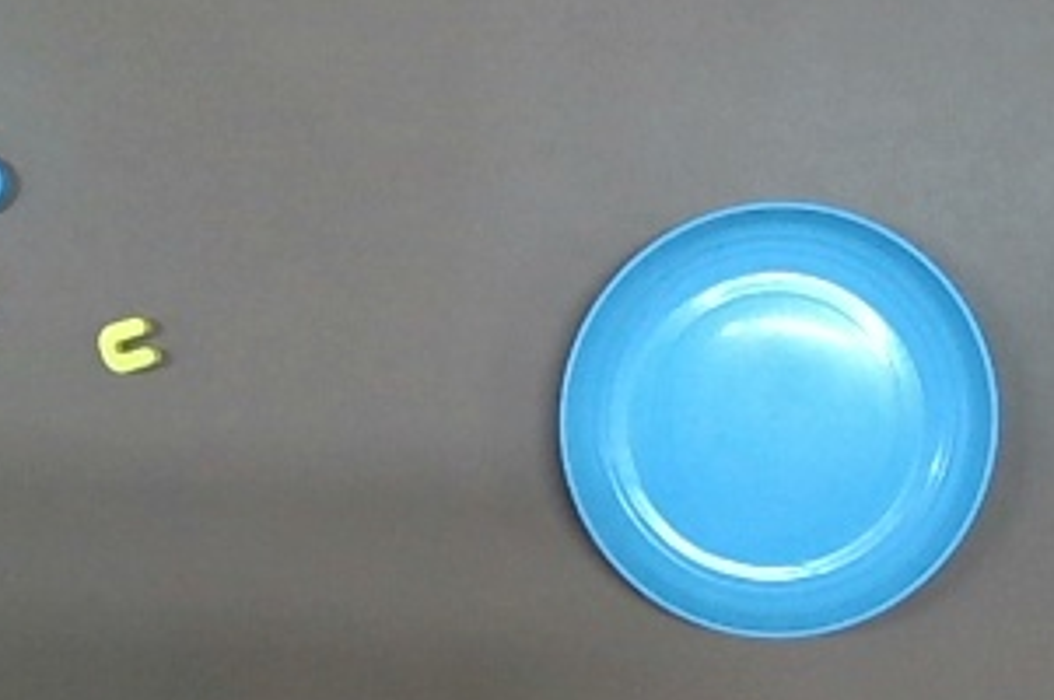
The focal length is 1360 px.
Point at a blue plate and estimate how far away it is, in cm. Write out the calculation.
Location: (775, 383)
Opposite edges: (562, 420), (996, 420)
Size in pixels = 996 - 562 = 434 px
True size: about 19.6 cm
Distance = focal length * true size / size in pixels = 1360 * 19.6 / 434 = 61.4 cm
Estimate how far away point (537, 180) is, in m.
0.622
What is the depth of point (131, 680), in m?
0.654
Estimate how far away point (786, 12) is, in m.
0.611
